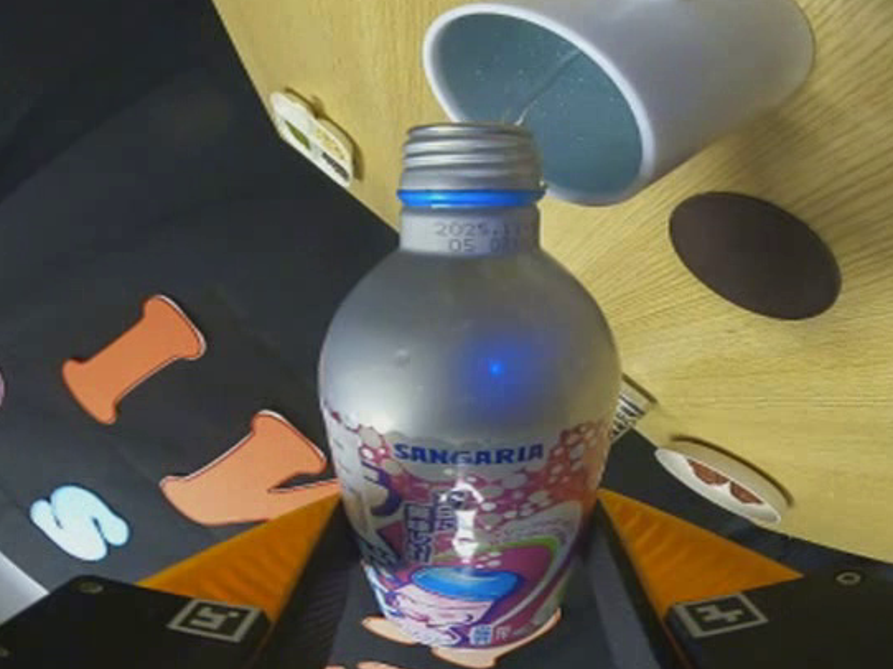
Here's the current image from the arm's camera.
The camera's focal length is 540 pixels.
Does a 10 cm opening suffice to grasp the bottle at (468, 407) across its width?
yes
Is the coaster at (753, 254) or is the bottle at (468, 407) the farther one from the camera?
the coaster
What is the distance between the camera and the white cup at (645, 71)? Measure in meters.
approximately 0.090 m
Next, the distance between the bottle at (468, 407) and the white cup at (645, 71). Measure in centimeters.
approximately 8.1 cm
